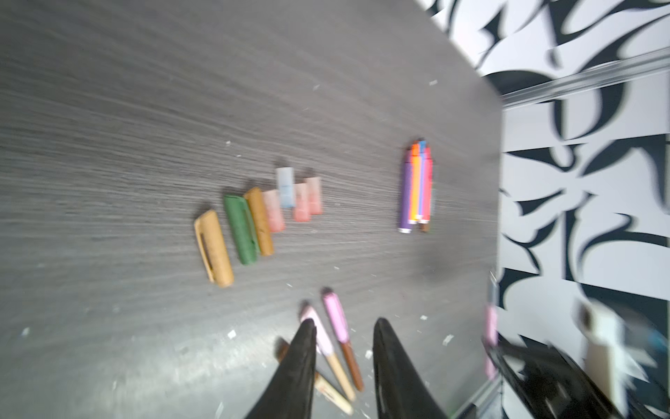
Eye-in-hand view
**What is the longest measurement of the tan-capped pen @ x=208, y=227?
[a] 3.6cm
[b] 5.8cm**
b

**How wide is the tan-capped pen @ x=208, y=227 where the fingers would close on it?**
2.1cm

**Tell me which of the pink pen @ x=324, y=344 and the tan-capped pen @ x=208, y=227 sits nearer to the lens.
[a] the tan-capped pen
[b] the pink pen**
a

